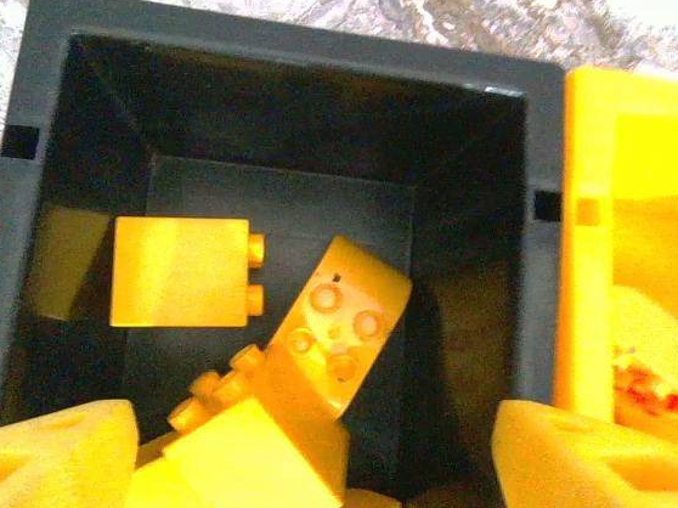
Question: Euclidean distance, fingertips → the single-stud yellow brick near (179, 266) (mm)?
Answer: 66 mm

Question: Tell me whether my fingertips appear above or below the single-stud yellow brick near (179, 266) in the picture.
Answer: below

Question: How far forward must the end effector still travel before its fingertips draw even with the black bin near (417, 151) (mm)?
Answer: 74 mm

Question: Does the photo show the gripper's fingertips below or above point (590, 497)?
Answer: above

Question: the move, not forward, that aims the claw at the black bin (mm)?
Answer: right 31 mm; up 36 mm

